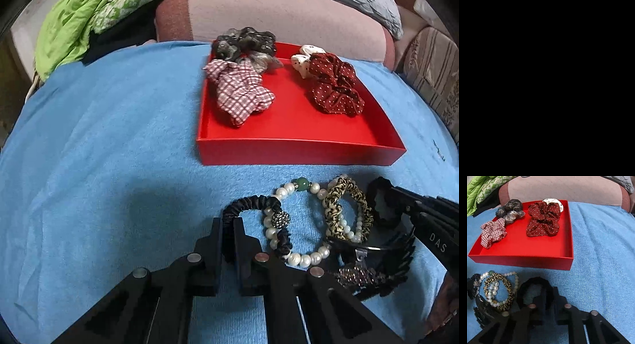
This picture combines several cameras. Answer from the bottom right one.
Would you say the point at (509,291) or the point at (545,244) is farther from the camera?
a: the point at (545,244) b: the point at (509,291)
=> a
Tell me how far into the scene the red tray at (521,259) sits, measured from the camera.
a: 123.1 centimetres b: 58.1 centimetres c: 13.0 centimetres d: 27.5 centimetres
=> c
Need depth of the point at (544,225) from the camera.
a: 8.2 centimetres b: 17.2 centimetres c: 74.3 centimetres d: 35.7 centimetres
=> b
